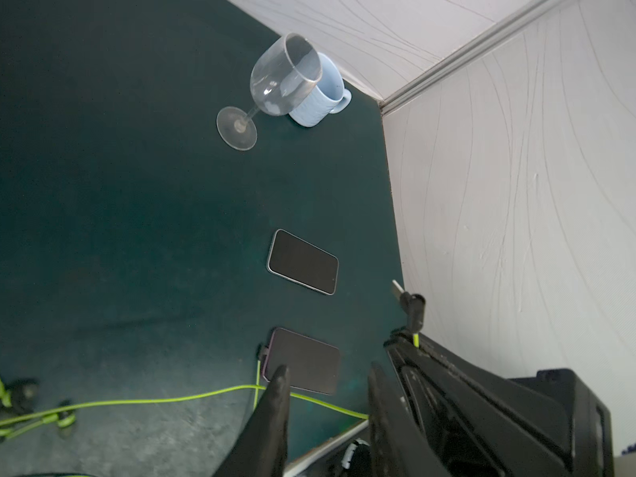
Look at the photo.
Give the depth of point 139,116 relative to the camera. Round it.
35cm

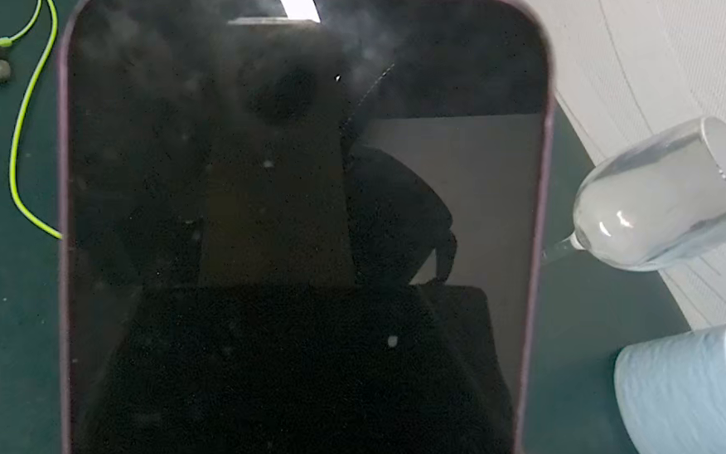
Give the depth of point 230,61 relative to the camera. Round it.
7cm

